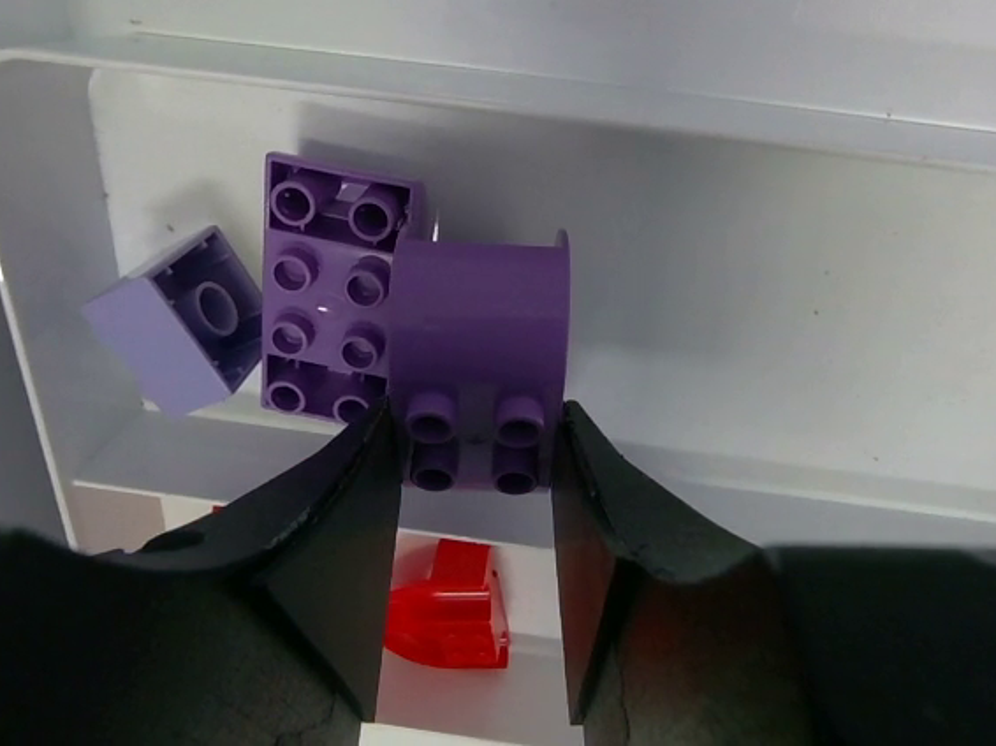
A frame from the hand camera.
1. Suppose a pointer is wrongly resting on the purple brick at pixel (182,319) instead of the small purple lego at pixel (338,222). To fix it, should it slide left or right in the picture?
right
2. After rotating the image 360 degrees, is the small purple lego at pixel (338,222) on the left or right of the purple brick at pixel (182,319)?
right
